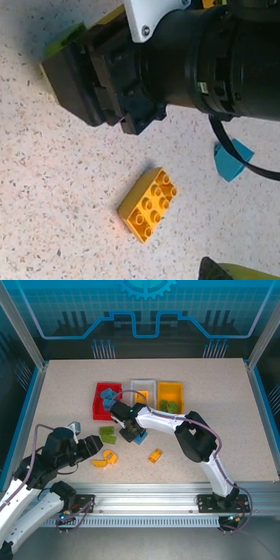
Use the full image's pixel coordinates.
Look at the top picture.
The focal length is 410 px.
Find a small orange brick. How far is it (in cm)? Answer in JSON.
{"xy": [148, 204], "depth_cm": 35.6}
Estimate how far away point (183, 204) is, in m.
0.42
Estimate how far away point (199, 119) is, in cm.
44.4
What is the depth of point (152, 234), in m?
0.39
